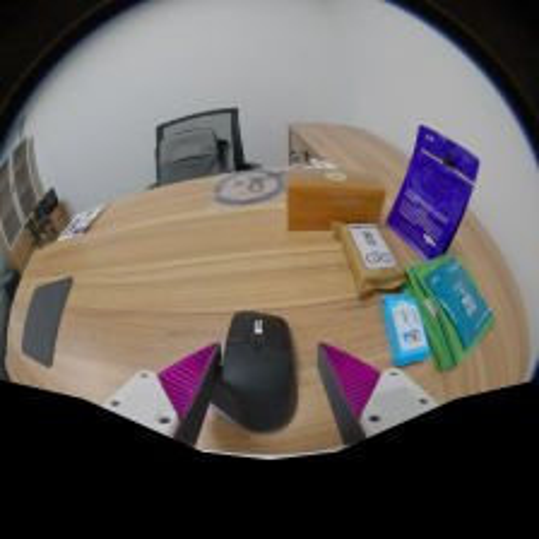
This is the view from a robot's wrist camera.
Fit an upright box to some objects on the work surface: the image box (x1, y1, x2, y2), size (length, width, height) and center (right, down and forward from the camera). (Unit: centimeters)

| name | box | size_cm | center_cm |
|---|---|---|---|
| black computer mouse | [212, 310, 296, 433] | [11.1, 6.8, 5.0] | [-0.7, 8.9, 16.6] |
| blue wet wipes pack | [383, 294, 431, 366] | [8.4, 4.7, 2.3] | [15.0, 6.7, 19.4] |
| brown paper package | [330, 221, 407, 298] | [11.4, 7.0, 3.3] | [13.0, -1.7, 26.1] |

